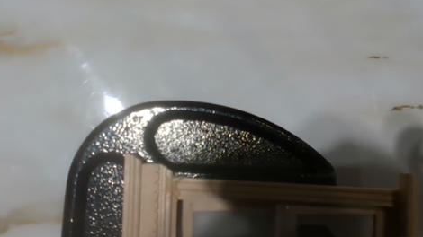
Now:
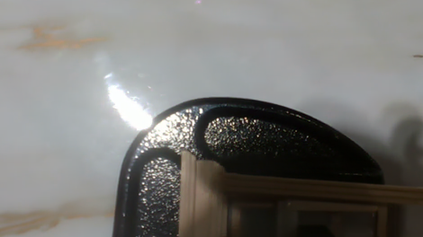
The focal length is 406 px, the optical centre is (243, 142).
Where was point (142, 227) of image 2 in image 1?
[91, 233]
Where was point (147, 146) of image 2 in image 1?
[94, 151]
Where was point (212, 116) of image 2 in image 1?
[162, 119]
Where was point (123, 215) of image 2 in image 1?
[71, 220]
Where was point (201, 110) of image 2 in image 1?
[150, 114]
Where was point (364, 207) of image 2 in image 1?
[315, 209]
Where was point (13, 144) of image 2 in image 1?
out of view
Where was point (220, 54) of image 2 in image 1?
[172, 57]
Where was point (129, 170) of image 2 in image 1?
[76, 175]
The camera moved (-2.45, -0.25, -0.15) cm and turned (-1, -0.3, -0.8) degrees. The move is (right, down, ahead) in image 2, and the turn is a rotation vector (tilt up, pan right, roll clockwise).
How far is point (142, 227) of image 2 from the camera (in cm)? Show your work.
Match in image 1: (91, 233)
Lens distortion: small
Corrected for the turn = (91, 233) rotated by (1, 0.3, 0.8) degrees = (93, 223)
Disparity in x = 93 - 142 = -49 px
Pixels from centre = 93 - 243 = -150 px
Depth = (focal length * move right - pixels from centre * move ahead) / disparity = (406 * (-2.45) - (-150) * (-0.15)) / (-49) = (-994.7 - 22.5) / (-49) = -1017.2 / (-49) = 20.8 cm
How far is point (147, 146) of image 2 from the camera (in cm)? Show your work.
Match in image 1: (94, 151)
Lens distortion: small
Corrected for the turn = (94, 151) rotated by (1, 0.3, 0.8) degrees = (96, 142)
Disparity in x = 96 - 147 = -51 px
Pixels from centre = 96 - 243 = -147 px
Depth = (focal length * move right - pixels from centre * move ahead) / disparity = (406 * (-2.45) - (-147) * (-0.15)) / (-51) = (-994.7 - 22.05) / (-51) = -1016.75 / (-51) = 19.9 cm
